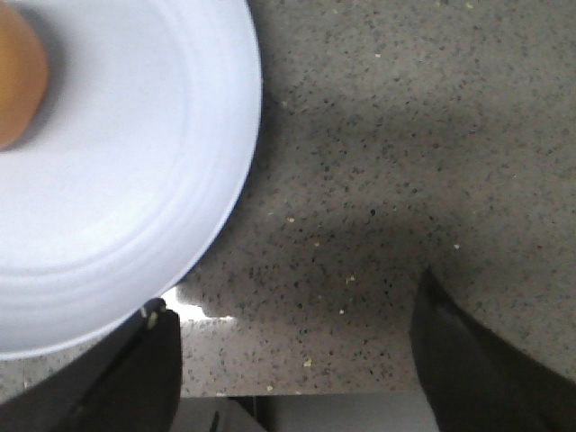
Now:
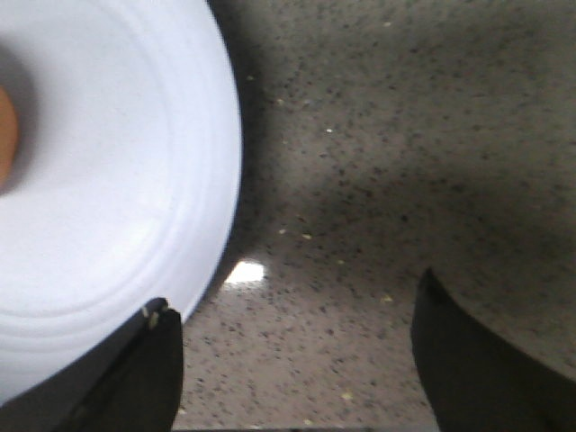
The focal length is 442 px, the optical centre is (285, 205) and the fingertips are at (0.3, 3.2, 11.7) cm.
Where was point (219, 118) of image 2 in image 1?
[238, 107]
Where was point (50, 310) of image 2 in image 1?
[36, 268]
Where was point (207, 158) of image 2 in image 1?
[219, 141]
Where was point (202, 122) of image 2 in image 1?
[220, 110]
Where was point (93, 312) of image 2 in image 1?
[78, 274]
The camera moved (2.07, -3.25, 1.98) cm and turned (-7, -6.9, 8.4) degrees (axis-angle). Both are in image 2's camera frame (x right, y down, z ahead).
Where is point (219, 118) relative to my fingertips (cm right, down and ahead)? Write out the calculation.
Same point in image 1: (238, 107)
Lens distortion: small
With the camera's turn undone = (238, 107) rotated by (7, 6.9, -8.4) degrees = (272, 54)
Disparity in y = 54 − 118 = -64 px
Pixels from centre = 54 − 205 = -151 px
Depth = (focal length × move down − pixels from centre × move ahead) ÷ disparity = (442 × (-3.25) − (-151) × 1.98) ÷ (-64) = (-1436.5 − (-298.98)) ÷ (-64) = -1137.52 ÷ (-64) = 17.8 cm
Right of the camera = (x − centre x) × depth ÷ focal length = (219 − 285) × 17.8 ÷ 442 = -2.7 cm
Down from the camera = (y − centre y) × depth ÷ focal length = (118 − 205) × 17.8 ÷ 442 = -3.5 cm
Offset = (right, down, depth) − fingertips = (-2.7, -3.5, 17.8) − (0.3, 3.2, 11.7) = (-3.0, -6.7, 6.1) cm
Between the fingers? no
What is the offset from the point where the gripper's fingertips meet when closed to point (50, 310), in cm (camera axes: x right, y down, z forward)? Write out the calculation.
Same point in image 1: (36, 268)
Lens distortion: small
With the camera's turn undone = (36, 268) rotated by (7, 6.9, -8.4) degrees = (112, 241)
Disparity in y = 241 − 310 = -69 px
Pixels from centre = 241 − 205 = 36 px
Depth = (focal length × move down − pixels from centre × move ahead) ÷ disparity = (442 × (-3.25) − 36 × 1.98) ÷ (-69) = (-1436.5 − 71.28) ÷ (-69) = -1507.78 ÷ (-69) = 21.9 cm
Right of the camera ≈ -11.5 cm
Down from the camera ≈ 5.1 cm
Offset = (right, down, depth) − fingertips = (-11.5, 5.1, 21.9) − (0.3, 3.2, 11.7) = (-11.8, 1.9, 10.2) cm
Between the fingers? no
